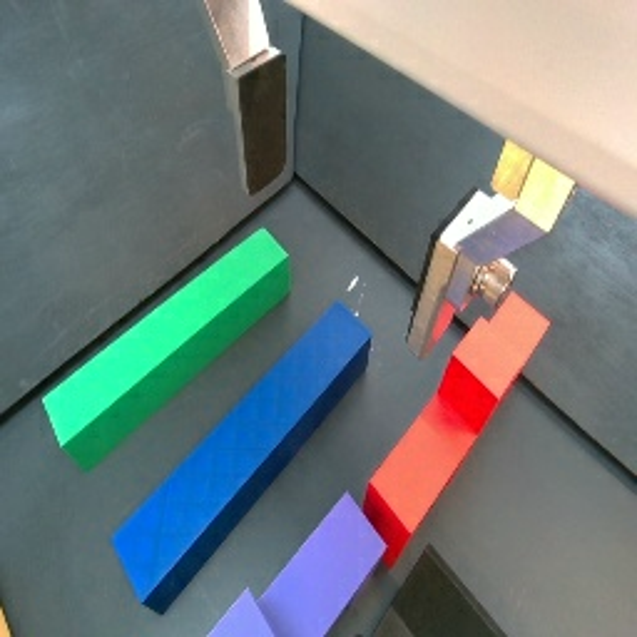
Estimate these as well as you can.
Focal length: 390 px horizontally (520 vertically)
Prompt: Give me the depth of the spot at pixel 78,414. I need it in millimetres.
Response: 267 mm

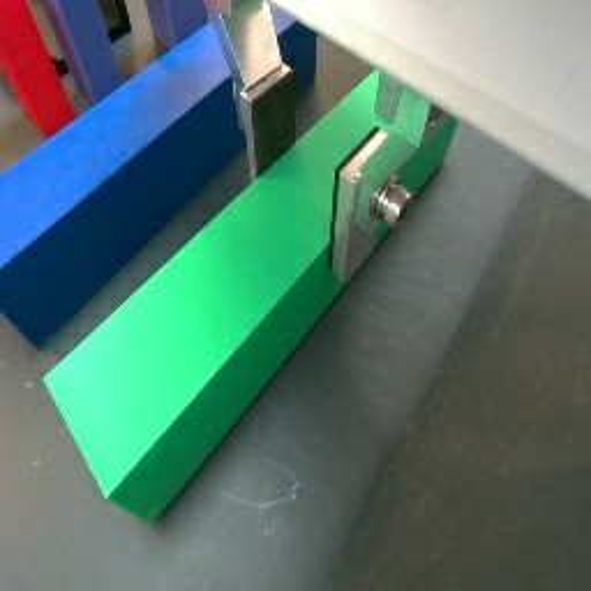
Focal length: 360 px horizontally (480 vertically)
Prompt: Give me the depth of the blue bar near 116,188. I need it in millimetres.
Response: 154 mm

